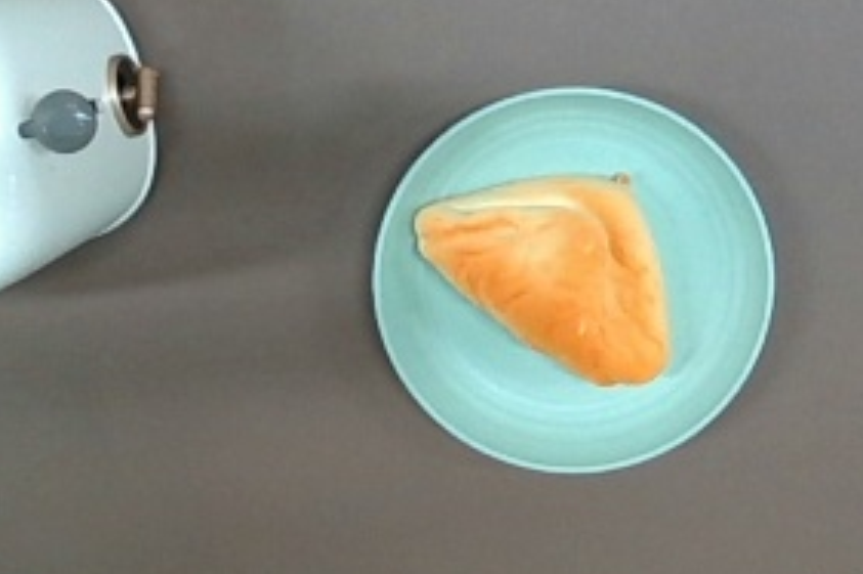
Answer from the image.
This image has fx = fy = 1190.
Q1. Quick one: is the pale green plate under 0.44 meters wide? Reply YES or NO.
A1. YES

